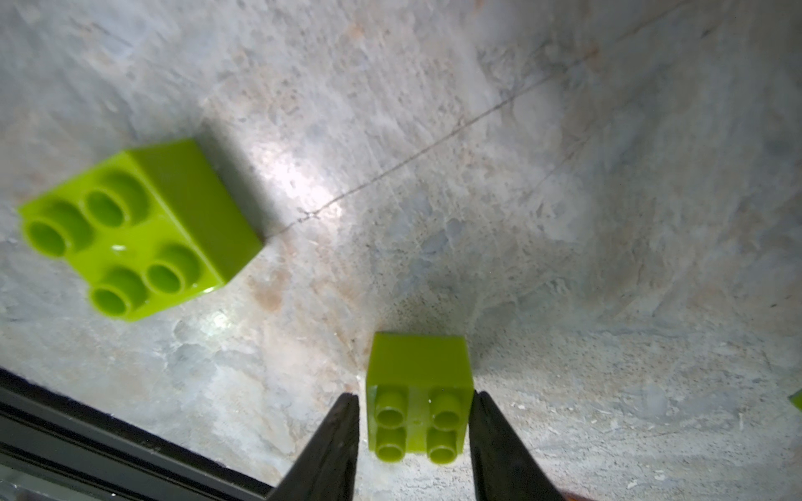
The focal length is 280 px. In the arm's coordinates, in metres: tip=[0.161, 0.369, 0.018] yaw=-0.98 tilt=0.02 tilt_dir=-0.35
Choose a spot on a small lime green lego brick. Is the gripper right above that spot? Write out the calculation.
Small lime green lego brick: pixel (418, 364)
Spot straight below the gripper: (410, 408)
Error right in the image ≈ 0.001 m
Error up in the image ≈ 0.018 m
Image right, in the arm's axes = (cos(yaw), sin(yaw)) = (cos(-0.98), sin(-0.98)) = (0.557, -0.830)
Image up, in the arm's axes = (-sin(yaw), cos(yaw)) = (0.830, 0.557)
Move = error right · image right + error up · image up = 0.001 · (0.557, -0.830) + 0.018 · (0.830, 0.557) = (0.015, 0.009) m
Goal = tip + move = (0.161, 0.369) + (0.015, 0.009) = (0.176, 0.378) m
Distance to move = √(0.015² + 0.009²) = 0.017 m
Lined up (within 0.02 m)? 0.017 < 0.02, so yes
